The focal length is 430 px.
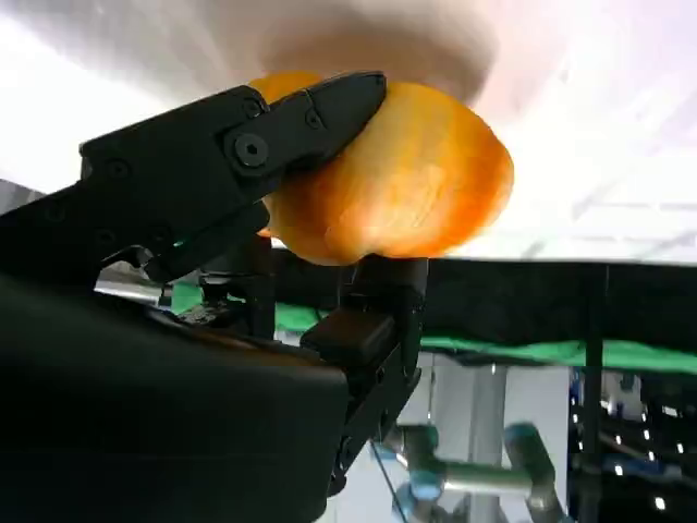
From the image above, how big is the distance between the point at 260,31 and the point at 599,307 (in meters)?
0.699

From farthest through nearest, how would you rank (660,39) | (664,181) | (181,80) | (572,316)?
(572,316) → (664,181) → (181,80) → (660,39)

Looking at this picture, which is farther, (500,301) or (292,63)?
(500,301)

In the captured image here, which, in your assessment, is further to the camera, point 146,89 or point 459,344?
point 459,344

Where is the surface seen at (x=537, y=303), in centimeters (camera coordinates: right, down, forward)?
(30.9, 6.2, 69.7)

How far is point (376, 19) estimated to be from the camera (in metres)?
0.122

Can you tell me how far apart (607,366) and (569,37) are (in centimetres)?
69.7

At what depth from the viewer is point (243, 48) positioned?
0.142 metres

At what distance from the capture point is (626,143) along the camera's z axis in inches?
7.02

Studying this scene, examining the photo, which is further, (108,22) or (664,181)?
(664,181)

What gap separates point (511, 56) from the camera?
131 millimetres

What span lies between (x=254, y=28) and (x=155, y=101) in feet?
0.262

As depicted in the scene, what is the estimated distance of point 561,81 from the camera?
14.1 centimetres

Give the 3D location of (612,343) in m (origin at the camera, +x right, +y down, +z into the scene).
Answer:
(0.417, 0.124, 0.669)

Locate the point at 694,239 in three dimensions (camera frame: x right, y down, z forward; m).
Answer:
(0.249, -0.019, 0.305)

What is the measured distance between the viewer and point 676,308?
0.653 m

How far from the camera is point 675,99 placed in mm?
144

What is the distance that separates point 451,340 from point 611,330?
0.819 ft

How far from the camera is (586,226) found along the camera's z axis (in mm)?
305

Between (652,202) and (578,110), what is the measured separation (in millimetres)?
123

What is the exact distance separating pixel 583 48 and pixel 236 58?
111mm

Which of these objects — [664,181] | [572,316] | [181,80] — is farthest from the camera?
[572,316]

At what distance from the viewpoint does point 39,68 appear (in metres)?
0.170
